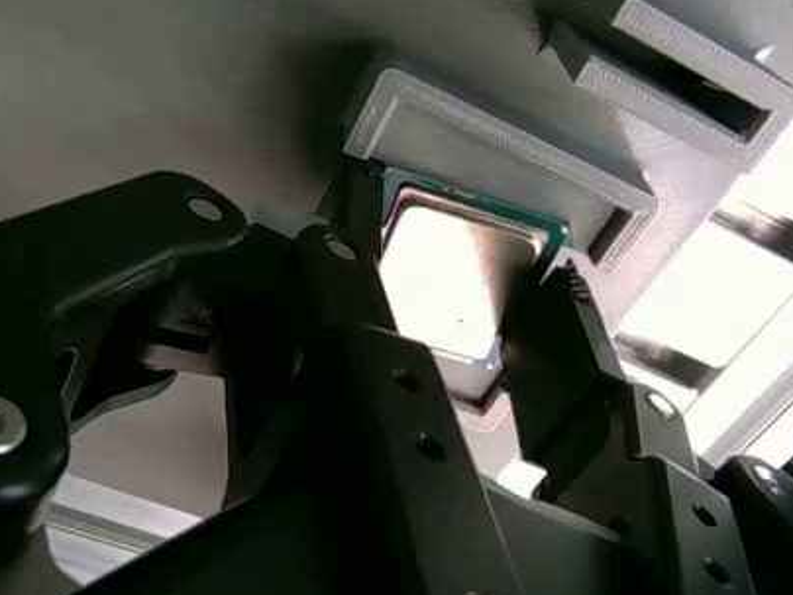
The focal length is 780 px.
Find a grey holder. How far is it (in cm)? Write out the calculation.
Pixel: (646, 65)
Endpoints: (600, 31), (772, 142)
Span in pixels = √((772 - 600)² + (142 - 31)²) = 205 px
Physical span ≈ 3.4 cm
Depth = focal length · physical span / span in pixels = 780 · 3.4 / 205 = 12.9 cm
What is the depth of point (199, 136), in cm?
14.9
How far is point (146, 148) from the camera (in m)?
0.15
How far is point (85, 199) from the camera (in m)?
0.10
